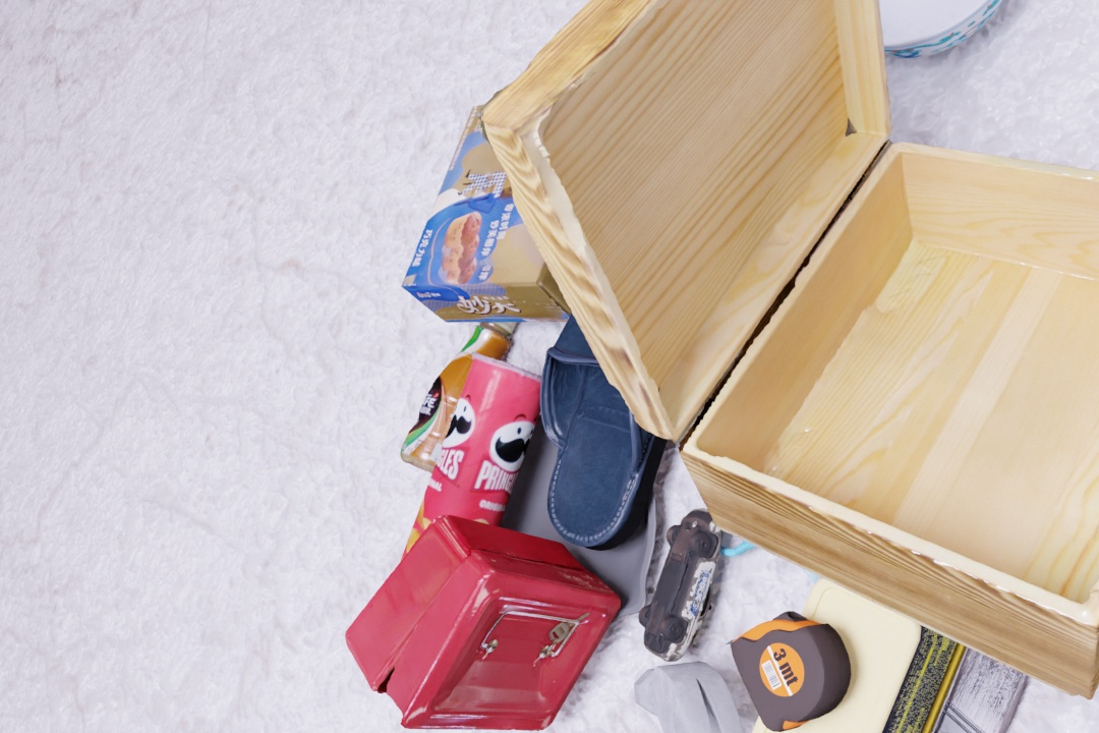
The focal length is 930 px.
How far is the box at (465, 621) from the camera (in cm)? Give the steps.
Edge pixels: (552, 541), (406, 728)
Physical size ≈ 17.2 cm
Apparent size = √((552 - 406)² + (728 - 541)²) = 237 px
Distance = focal length × physical size / apparent size = 930 × 17.2 / 237 = 67.5 cm
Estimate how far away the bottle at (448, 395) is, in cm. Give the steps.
Edge pixels: (500, 322), (407, 463)
Physical size ≈ 15.4 cm
Apparent size = √((500 - 407)² + (463 - 322)²) = 169 px
Distance = focal length × physical size / apparent size = 930 × 15.4 / 169 = 84.7 cm
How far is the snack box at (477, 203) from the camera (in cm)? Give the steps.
Edge pixels: (474, 109), (564, 319)
Physical size ≈ 20.5 cm
Apparent size = √((564 - 474)² + (319 - 109)²) = 228 px
Distance = focal length × physical size / apparent size = 930 × 20.5 / 228 = 83.6 cm
